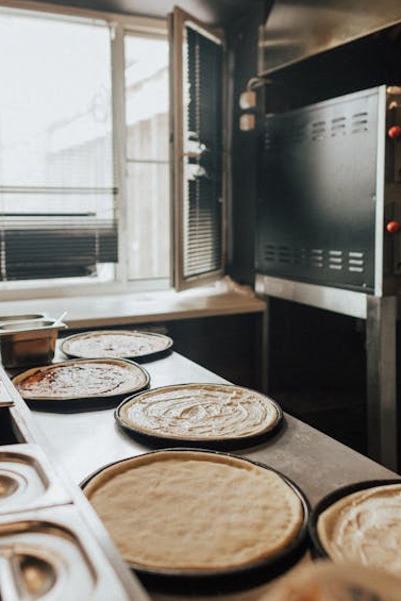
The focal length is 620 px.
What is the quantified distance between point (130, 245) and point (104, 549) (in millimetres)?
3272

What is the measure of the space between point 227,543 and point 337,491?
255mm

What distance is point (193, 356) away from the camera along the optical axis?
3.50 meters

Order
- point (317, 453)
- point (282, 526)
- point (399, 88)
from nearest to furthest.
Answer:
point (282, 526) → point (317, 453) → point (399, 88)

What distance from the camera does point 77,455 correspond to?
1390 mm

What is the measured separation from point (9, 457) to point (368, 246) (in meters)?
1.96

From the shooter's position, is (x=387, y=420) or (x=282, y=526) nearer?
(x=282, y=526)

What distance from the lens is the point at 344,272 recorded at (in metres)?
2.86

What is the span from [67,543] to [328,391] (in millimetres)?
3180

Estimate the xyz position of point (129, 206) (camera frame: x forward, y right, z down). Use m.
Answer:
(3.96, -0.46, -0.60)

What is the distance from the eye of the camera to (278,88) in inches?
147

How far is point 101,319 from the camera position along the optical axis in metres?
3.08

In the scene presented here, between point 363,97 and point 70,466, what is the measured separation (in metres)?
2.09

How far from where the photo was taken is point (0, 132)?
11.3ft

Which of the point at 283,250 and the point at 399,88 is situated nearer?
the point at 399,88

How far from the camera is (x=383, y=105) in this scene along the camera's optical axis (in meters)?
2.57

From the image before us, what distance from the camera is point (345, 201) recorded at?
9.36 feet

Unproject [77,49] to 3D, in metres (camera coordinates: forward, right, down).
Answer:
(3.66, -0.73, -1.48)

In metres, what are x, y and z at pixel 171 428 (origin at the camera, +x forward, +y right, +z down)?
(1.54, -0.07, 0.32)

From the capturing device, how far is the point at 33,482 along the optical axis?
1057mm

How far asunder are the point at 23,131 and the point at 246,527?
300 cm

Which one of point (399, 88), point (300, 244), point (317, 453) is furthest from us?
point (300, 244)

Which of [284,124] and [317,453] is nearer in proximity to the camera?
[317,453]
